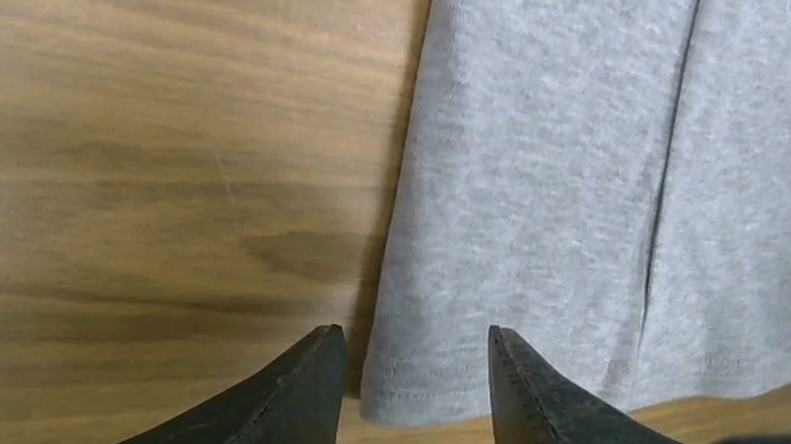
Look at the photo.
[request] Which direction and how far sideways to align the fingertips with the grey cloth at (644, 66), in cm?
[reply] 7.6 cm to the right
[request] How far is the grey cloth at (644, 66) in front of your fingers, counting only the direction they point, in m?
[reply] 0.101 m
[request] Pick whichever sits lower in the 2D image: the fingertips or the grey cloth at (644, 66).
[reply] the fingertips
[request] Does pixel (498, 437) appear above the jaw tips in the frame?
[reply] no
